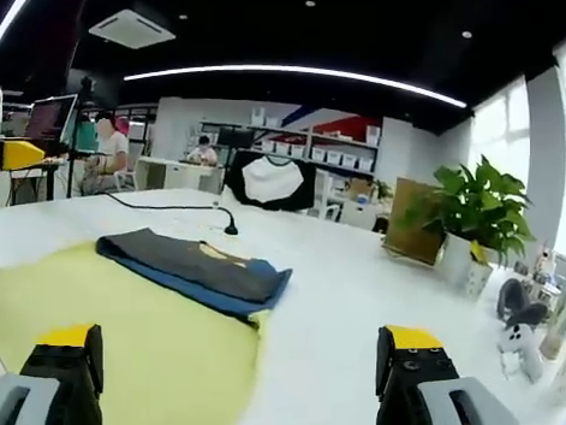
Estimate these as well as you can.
The depth of the yellow-green template at (x=141, y=348) is 0.191 metres.
Depth-wise, of pixel (x=219, y=293) and pixel (x=147, y=419), the nearer is pixel (x=147, y=419).
Taking depth into account, pixel (x=281, y=113) and the white table at (x=339, y=325) are 5.636 metres apart.
The camera is separated from the white table at (x=339, y=325) by 0.325 metres.
Of pixel (x=410, y=237) and pixel (x=295, y=291), the one nearer the lens is pixel (x=295, y=291).
In this image, the depth of pixel (x=126, y=408) is roughly 0.120 metres.
Along the camera's viewing axis, pixel (x=281, y=113) is 5.436 metres out.
